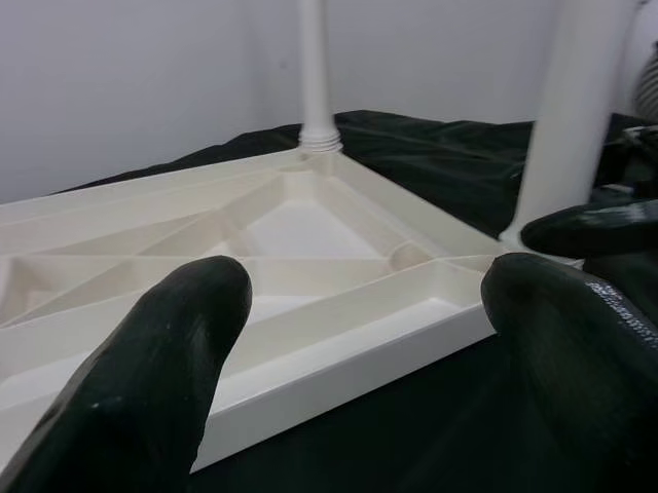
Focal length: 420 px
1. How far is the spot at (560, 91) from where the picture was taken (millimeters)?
207 millimeters
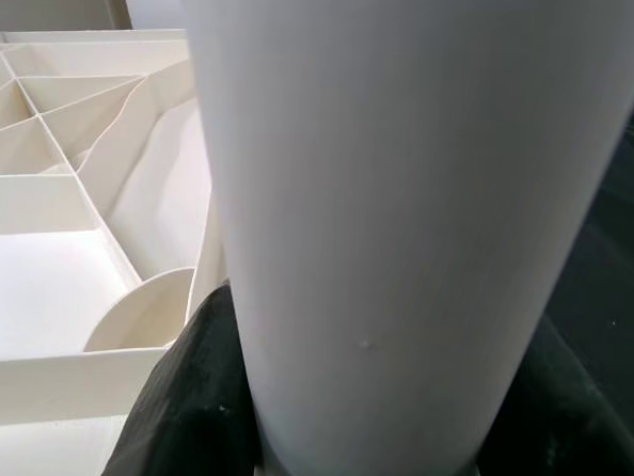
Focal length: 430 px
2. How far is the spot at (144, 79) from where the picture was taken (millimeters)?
312 millimeters
